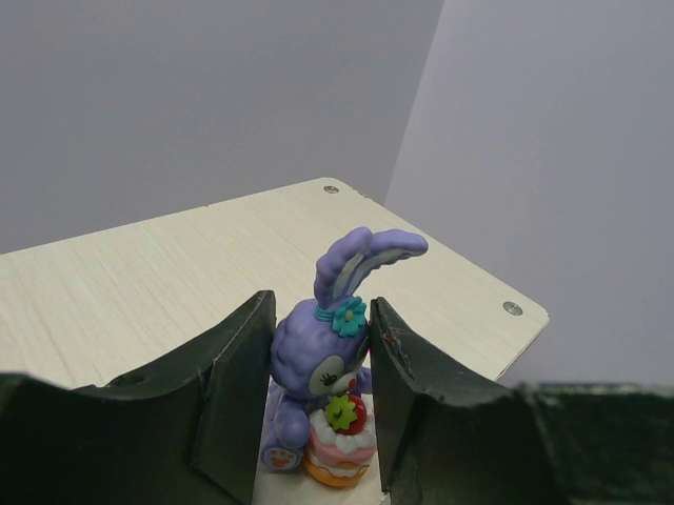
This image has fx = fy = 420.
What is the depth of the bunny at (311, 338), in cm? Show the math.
True size: about 2.9 cm
Edges: (278, 325), (363, 359)
Size in the image = sqrt((363 - 278)^2 + (359 - 325)^2) = 92 px
Distance = focal length * true size / size in the image = 420 * 2.9 / 92 = 13.2 cm
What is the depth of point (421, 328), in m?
0.215
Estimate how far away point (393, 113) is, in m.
0.669
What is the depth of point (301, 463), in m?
0.143
